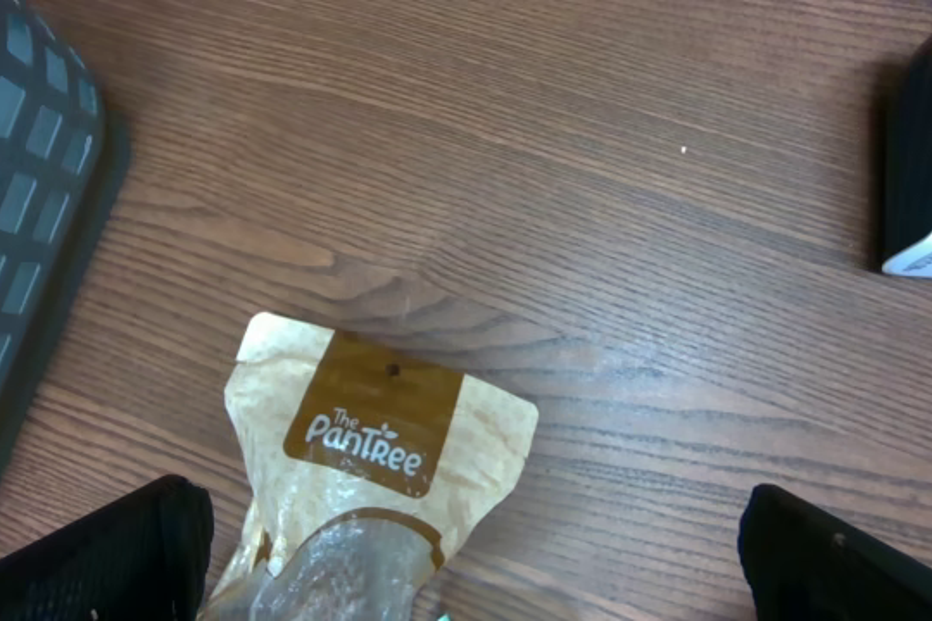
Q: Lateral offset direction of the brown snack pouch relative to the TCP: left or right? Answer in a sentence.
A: The side of the gripper that the brown snack pouch is on is the left.
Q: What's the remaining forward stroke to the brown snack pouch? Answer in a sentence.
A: In the gripper's forward direction, the gap from the tips to the brown snack pouch measures 13.0cm.
